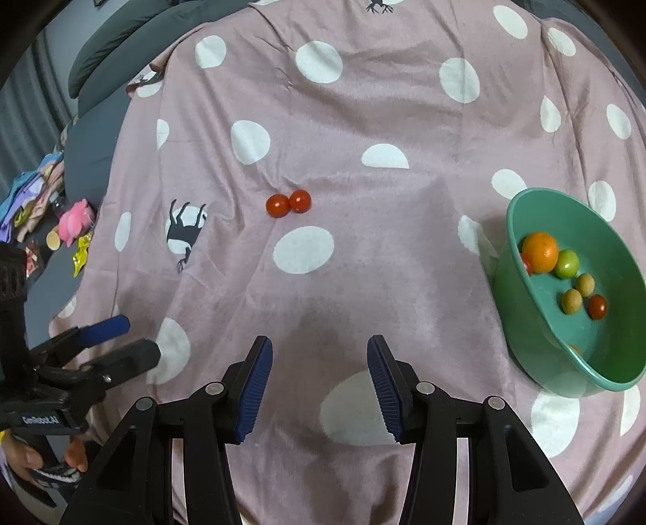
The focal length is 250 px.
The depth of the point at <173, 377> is 17.5 cm.
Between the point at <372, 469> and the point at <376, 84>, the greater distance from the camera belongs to the point at <376, 84>.
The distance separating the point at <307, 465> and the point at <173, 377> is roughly 13.4 cm.
